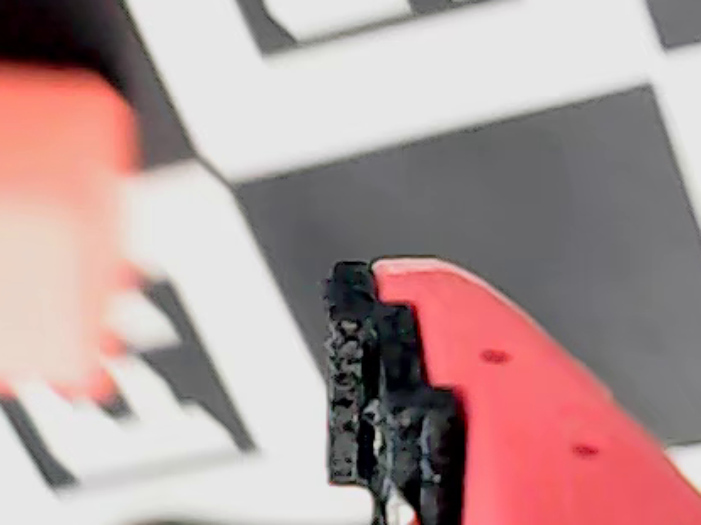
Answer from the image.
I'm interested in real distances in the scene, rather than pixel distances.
* **the point at (389, 107) distance from the point at (260, 297):** 4 centimeters
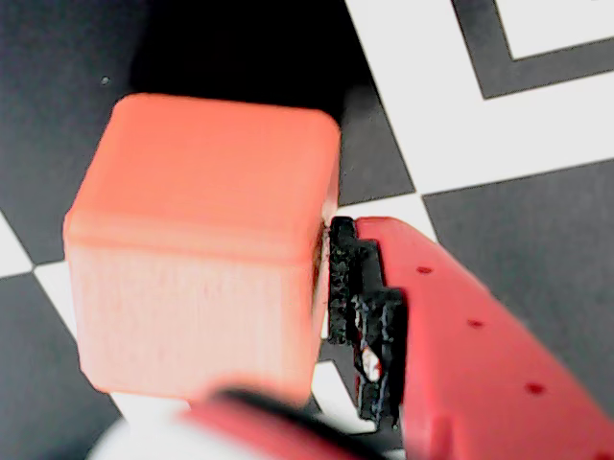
* **the point at (562, 223) distance from the point at (387, 159):** 3 centimeters
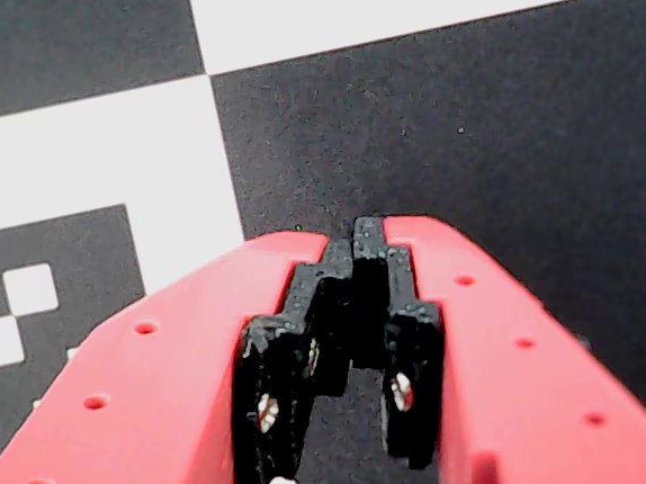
* **the point at (413, 11) distance from the point at (171, 139):** 3 centimeters
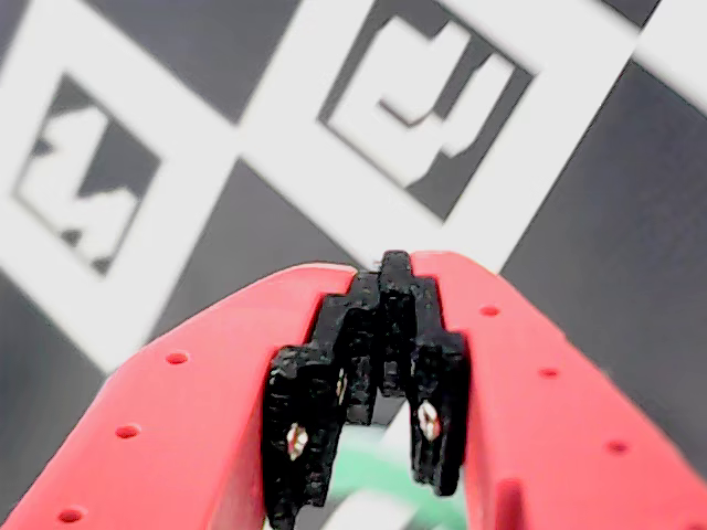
* **the point at (441, 138) distance from the point at (335, 122):** 3 centimeters
